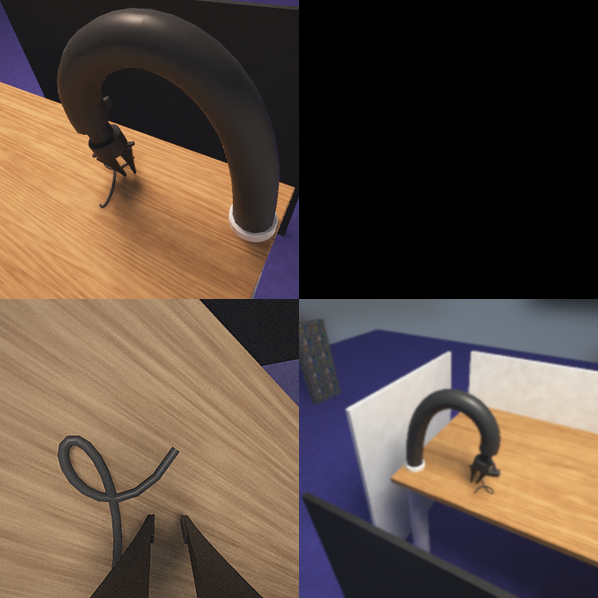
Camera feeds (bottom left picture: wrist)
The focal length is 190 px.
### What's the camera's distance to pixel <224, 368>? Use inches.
5.3 in

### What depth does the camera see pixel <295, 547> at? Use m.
0.206 m

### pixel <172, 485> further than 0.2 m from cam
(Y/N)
N

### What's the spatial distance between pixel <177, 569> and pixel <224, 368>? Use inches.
6.8 in

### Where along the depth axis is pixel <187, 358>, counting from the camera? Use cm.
12.7 cm

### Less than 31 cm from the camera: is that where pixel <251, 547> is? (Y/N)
Y

